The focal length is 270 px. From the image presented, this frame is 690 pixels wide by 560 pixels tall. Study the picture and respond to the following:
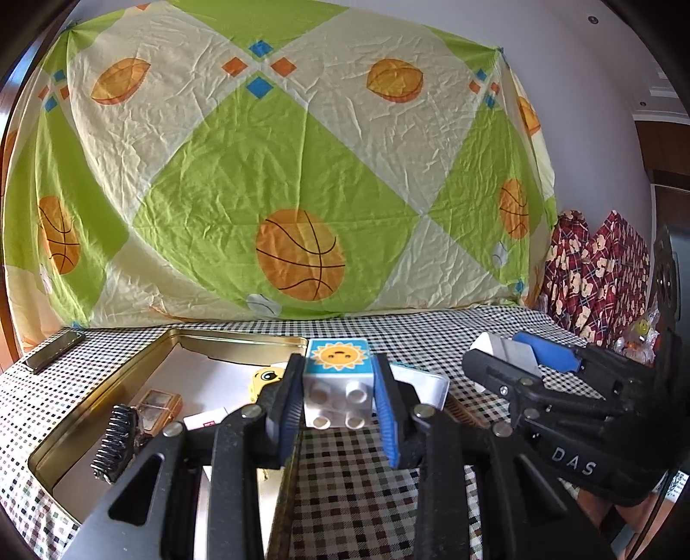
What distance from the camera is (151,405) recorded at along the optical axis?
19.4 centimetres

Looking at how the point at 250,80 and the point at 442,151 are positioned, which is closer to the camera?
the point at 250,80

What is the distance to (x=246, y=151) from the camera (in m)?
0.366

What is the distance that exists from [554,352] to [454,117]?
1.805 ft

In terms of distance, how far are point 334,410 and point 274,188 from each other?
37.8 centimetres

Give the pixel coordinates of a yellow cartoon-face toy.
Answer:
(265, 377)

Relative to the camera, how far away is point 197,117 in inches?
12.65

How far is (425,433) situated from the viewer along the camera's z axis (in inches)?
2.70

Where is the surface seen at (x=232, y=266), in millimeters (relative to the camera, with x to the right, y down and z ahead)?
(-174, -46, 413)

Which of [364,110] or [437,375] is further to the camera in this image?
[364,110]

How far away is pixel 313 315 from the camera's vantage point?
49.2cm

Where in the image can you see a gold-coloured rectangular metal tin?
[108,396]

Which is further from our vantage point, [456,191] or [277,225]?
[456,191]

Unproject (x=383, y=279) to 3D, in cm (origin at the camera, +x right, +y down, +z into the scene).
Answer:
(8.7, -2.8, 49.3)

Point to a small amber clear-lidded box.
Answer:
[158,407]

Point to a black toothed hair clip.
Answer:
(114, 440)

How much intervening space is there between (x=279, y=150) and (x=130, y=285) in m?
0.361

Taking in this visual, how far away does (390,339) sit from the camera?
0.434 metres

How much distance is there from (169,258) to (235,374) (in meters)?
0.249

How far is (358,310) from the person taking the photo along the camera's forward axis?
19.93 inches

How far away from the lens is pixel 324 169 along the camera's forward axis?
410 millimetres
